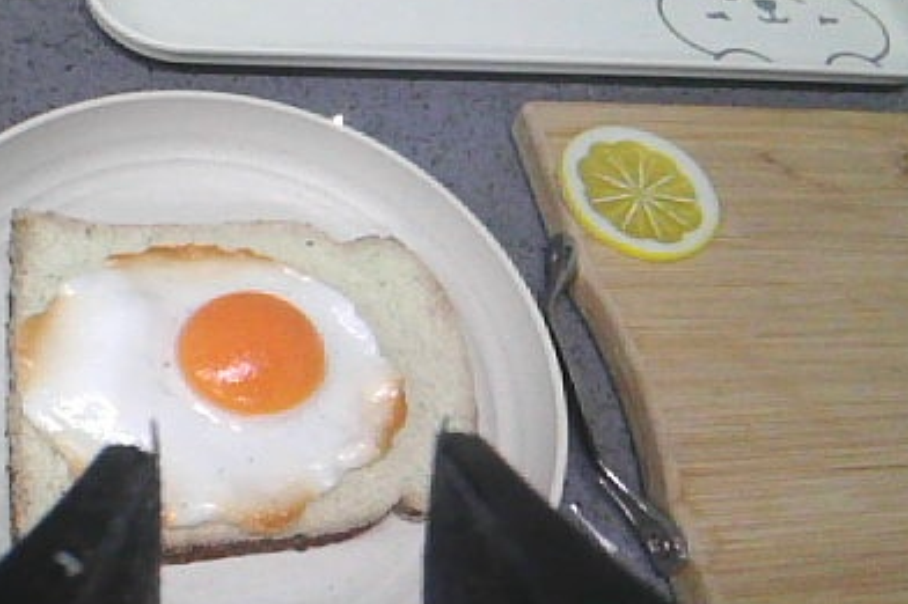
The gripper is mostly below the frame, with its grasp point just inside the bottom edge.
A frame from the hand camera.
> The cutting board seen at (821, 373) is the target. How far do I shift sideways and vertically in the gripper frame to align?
To center the cutting board seen at (821, 373) on the tool axis, the gripper moves 17.8 cm to the right and 9.7 cm down.
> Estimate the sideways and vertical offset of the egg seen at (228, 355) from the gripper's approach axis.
In the tool frame, pointing the fingers straight at the egg seen at (228, 355) calls for a shift of 1.4 cm to the left and 6.6 cm down.
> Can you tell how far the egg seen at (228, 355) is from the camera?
Roughly 31.6 cm.
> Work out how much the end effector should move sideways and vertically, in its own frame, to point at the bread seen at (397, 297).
The alignment correction needed for the bread seen at (397, 297) in the gripper's frame is 3.7 cm to the right and 6.4 cm down.
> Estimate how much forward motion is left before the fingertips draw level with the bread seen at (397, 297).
Approx. 22.5 cm.
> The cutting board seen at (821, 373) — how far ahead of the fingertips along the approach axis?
23.8 cm or so.
